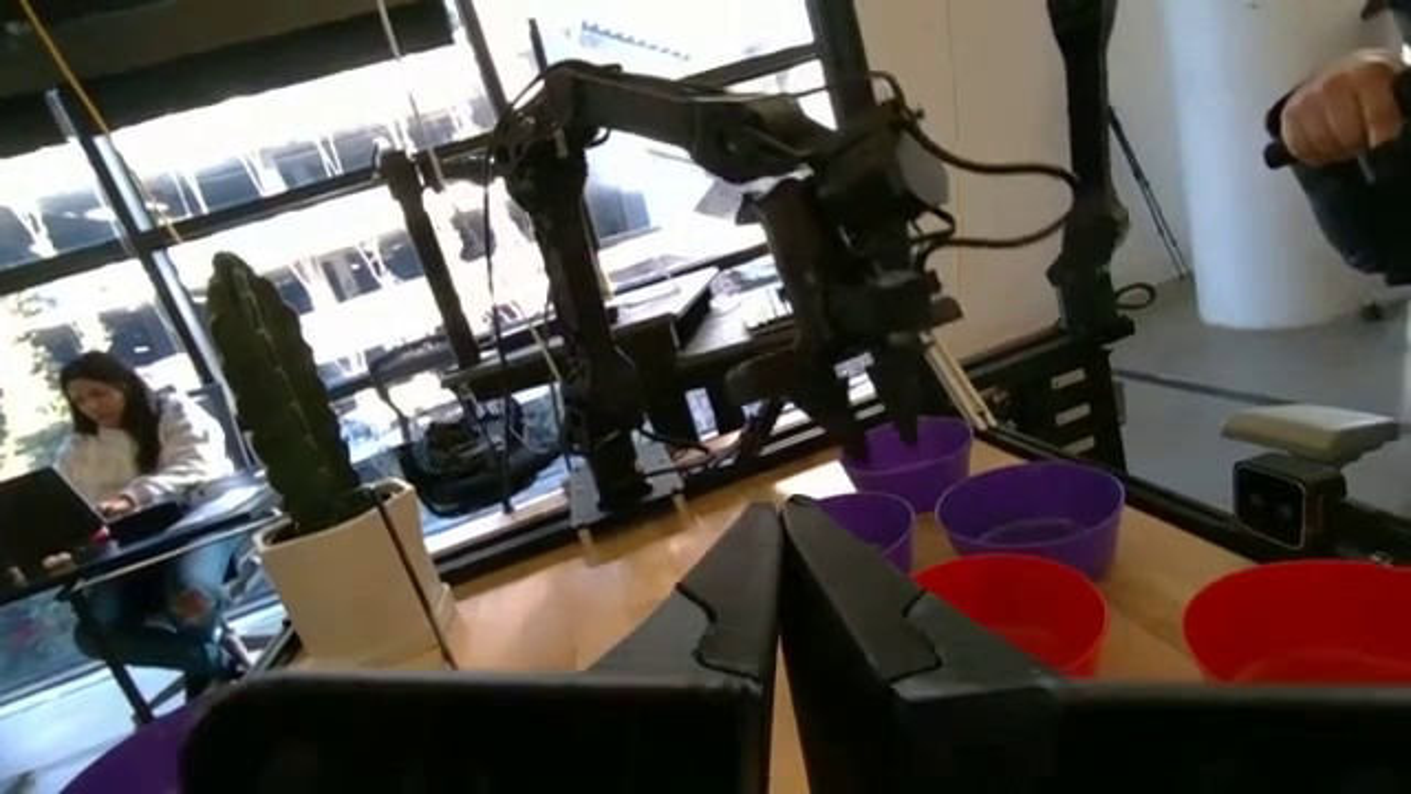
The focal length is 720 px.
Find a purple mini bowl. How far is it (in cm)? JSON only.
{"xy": [1037, 508], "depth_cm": 52.6}
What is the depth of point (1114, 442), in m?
0.89
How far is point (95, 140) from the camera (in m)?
2.52
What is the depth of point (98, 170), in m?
2.55
